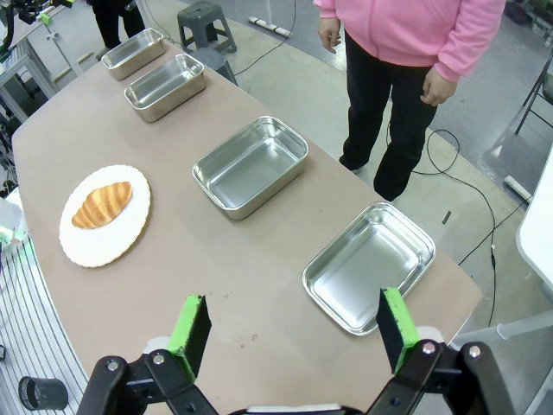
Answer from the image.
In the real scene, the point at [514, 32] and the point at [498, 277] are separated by 2.847 meters, point to point.
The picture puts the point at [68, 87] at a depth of 0.792 meters.
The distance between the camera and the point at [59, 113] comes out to 0.736 meters.
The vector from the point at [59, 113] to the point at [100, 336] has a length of 0.681 meters.
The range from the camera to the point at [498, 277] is 1.267 meters.
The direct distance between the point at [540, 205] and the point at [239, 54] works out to 2.284 meters.
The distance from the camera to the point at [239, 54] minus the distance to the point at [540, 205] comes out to 1.724 meters.
